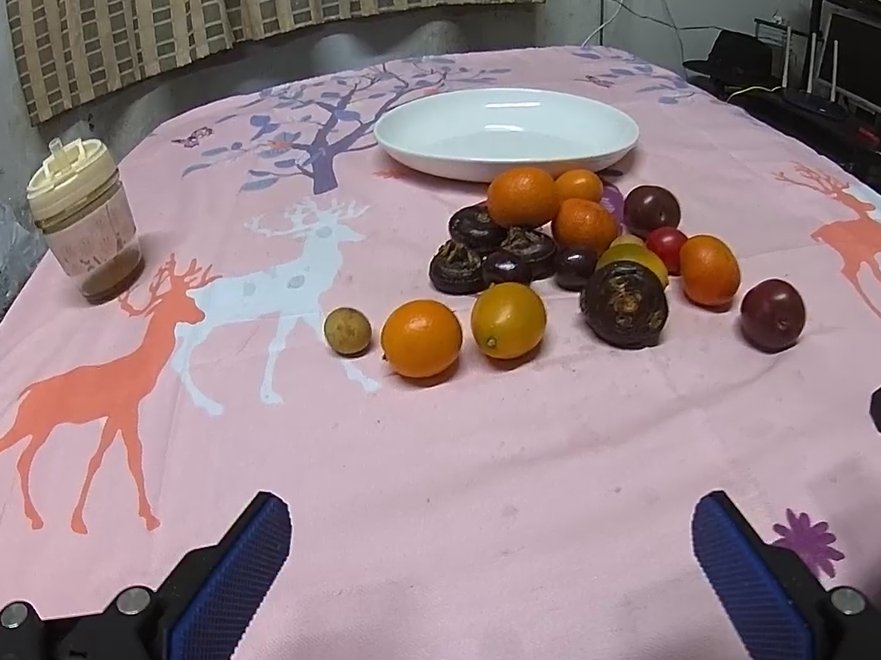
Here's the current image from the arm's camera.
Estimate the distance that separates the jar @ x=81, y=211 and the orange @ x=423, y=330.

About 0.289 meters.

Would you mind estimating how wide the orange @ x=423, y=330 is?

About 0.038 meters.

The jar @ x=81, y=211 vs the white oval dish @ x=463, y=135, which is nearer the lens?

The jar.

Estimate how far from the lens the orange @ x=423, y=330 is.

About 0.226 meters.

